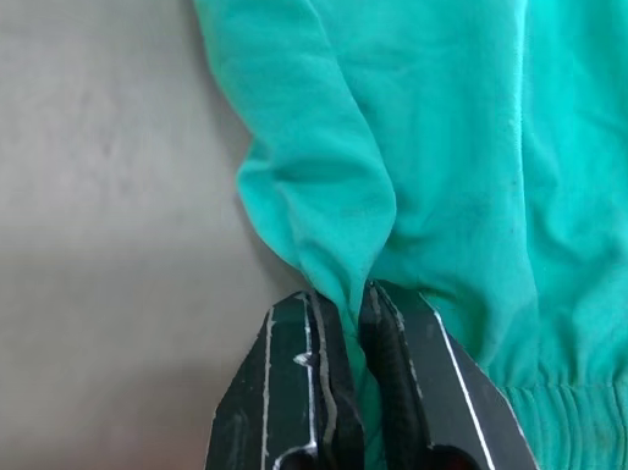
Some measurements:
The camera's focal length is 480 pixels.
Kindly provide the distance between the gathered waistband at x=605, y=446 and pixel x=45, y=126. around 128 mm
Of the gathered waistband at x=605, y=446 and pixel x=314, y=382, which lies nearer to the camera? pixel x=314, y=382
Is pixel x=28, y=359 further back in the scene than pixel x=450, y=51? no
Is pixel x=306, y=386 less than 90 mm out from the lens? yes
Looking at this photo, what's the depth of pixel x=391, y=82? around 104 mm
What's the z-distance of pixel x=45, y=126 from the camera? around 91 mm
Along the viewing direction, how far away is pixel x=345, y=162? around 93 mm
